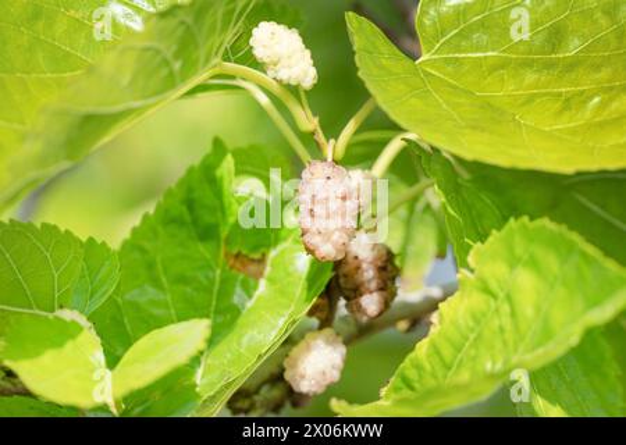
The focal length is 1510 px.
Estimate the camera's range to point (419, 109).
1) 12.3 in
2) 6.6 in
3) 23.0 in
1)
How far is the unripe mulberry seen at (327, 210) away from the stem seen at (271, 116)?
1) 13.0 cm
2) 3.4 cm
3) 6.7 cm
2)
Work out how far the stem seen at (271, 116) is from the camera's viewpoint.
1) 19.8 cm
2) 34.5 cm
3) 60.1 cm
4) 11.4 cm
2)
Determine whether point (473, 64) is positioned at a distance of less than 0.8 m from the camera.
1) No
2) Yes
2)
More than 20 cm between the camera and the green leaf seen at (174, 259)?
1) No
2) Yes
2)
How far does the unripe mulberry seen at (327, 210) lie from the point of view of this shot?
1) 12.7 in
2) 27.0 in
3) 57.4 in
1)
